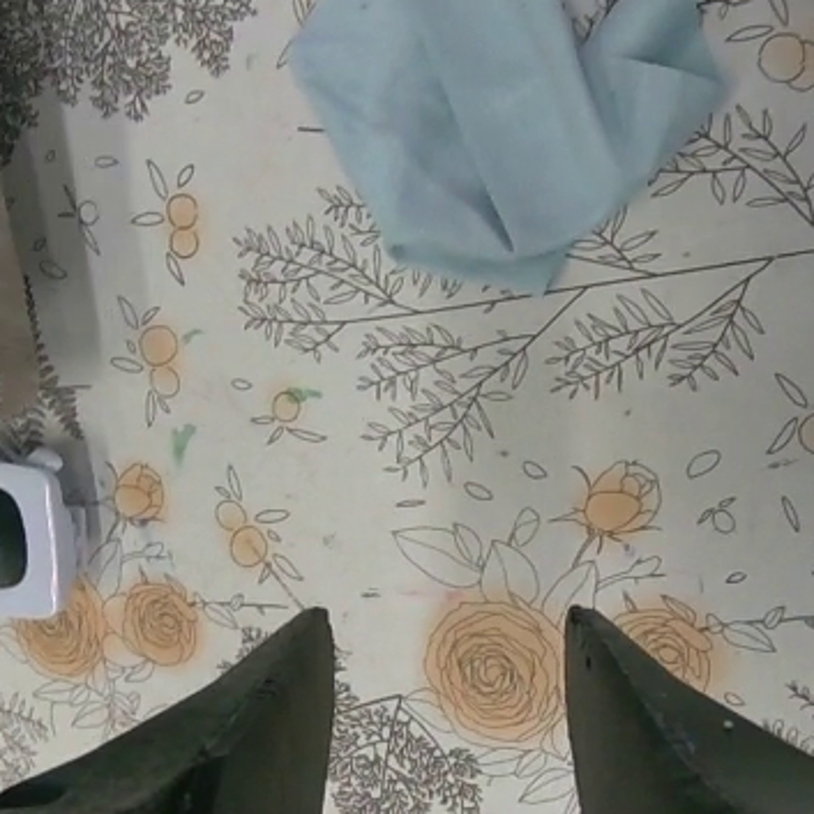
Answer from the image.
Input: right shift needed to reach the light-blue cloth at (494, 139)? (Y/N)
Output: Y.
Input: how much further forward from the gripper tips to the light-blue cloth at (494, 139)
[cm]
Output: 11
